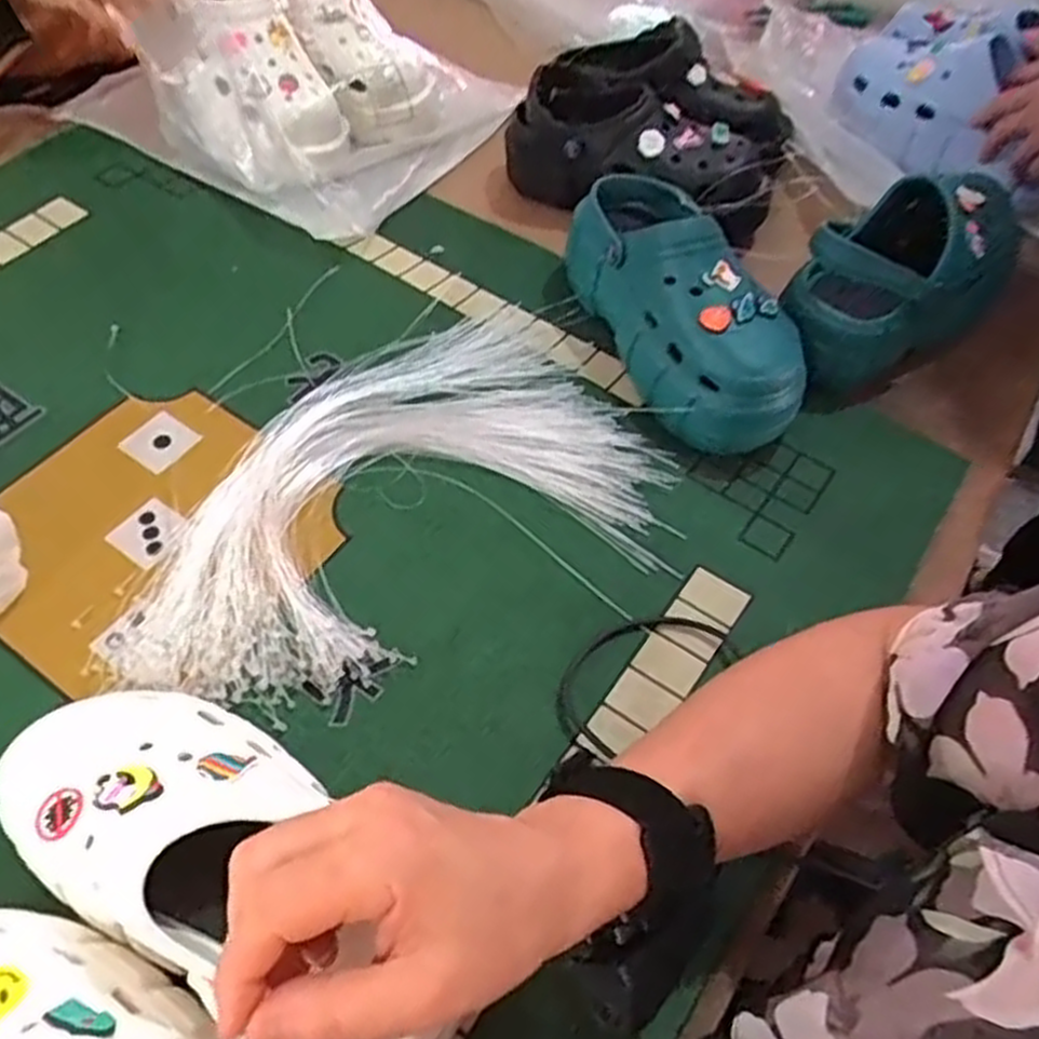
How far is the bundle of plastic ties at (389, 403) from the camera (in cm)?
57.6
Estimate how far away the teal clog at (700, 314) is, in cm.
65.5
